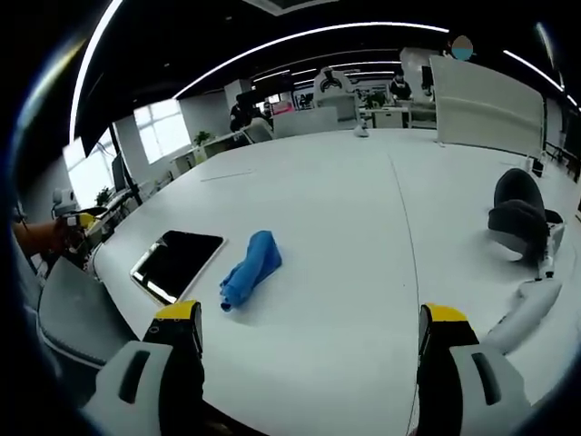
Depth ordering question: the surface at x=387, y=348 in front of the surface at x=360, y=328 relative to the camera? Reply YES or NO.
YES
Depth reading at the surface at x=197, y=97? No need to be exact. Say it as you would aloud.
four thousand three hundred eighty-eight millimetres
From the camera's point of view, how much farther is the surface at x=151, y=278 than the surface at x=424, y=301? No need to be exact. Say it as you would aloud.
one hundred one millimetres
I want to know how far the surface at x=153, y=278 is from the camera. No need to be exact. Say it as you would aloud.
two hundred forty-nine millimetres
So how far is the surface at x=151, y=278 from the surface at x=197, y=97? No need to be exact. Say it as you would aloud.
six thousand four hundred ten millimetres
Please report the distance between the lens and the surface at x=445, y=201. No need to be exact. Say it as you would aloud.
two hundred seventy-three millimetres
